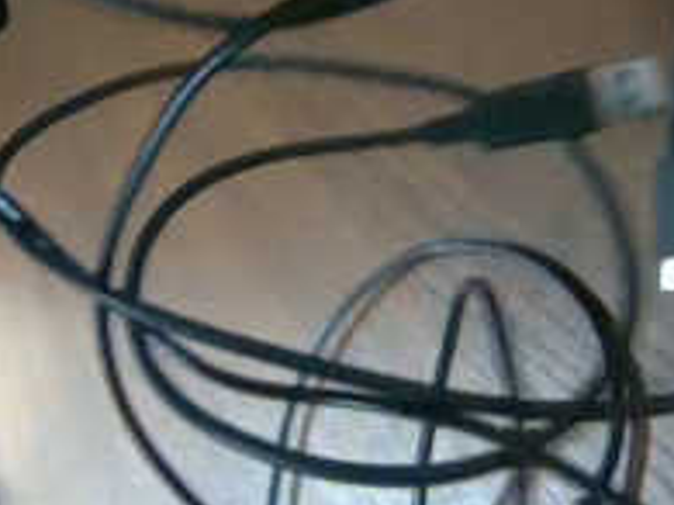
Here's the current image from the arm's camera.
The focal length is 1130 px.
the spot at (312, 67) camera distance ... 45 centimetres
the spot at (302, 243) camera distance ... 43 centimetres
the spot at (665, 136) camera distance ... 30 centimetres
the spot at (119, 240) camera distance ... 58 centimetres
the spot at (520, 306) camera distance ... 33 centimetres
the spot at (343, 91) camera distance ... 43 centimetres
